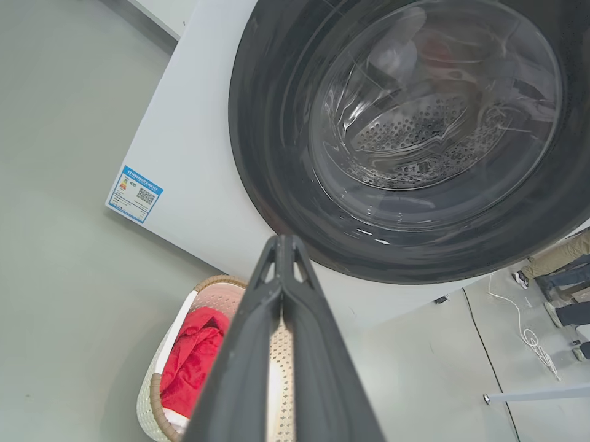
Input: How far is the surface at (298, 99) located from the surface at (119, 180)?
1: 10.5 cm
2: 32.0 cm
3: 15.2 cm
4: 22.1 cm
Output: 2
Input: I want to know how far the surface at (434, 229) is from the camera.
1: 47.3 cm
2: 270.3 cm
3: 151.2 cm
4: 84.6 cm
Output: 1
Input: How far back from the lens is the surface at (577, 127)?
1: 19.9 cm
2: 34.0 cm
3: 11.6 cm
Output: 2
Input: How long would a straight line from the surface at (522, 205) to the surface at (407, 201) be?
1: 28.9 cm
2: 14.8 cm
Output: 2
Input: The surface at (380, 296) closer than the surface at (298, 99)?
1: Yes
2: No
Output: 2
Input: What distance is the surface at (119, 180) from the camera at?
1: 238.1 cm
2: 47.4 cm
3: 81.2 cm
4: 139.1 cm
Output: 2
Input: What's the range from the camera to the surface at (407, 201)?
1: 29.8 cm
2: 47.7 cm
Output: 2
